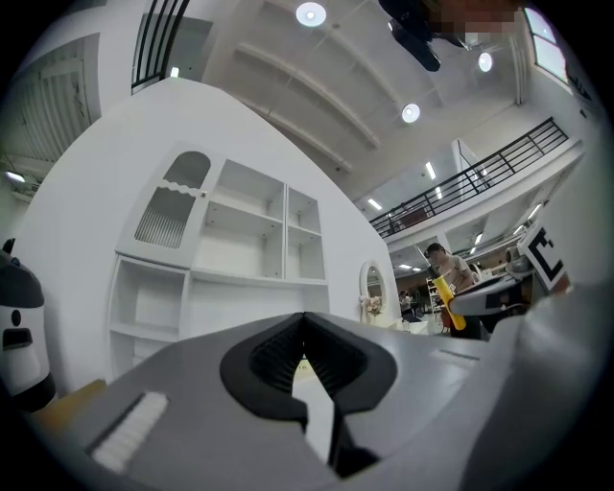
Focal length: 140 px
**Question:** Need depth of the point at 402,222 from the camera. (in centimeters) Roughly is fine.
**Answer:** 418 cm

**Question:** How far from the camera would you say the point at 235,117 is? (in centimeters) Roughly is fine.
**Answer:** 122 cm

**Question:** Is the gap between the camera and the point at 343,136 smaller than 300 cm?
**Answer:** no

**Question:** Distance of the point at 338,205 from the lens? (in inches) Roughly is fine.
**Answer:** 71 in

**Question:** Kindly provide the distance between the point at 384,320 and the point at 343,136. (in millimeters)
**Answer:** 5698 mm

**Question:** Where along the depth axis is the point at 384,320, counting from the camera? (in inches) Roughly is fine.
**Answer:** 54 in

